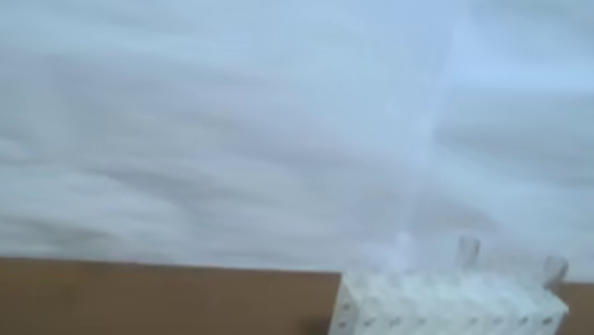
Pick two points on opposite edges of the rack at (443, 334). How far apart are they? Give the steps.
Physical size ≈ 19.0 cm
Edges: (332, 320), (566, 314)
Size in the image = √((566 − 332)² + (320 − 314)²) = 234 px
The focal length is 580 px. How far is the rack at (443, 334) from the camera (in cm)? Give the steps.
Depth = focal length × physical size ÷ size in the image = 580 × 19.0 ÷ 234 = 47.1 cm
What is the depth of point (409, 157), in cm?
60.8
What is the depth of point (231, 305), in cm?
59.5
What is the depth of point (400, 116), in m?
0.585
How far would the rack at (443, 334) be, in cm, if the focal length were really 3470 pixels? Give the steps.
Depth = focal length × physical size ÷ size in the image = 3470 × 19.0 ÷ 234 = 281.8 cm
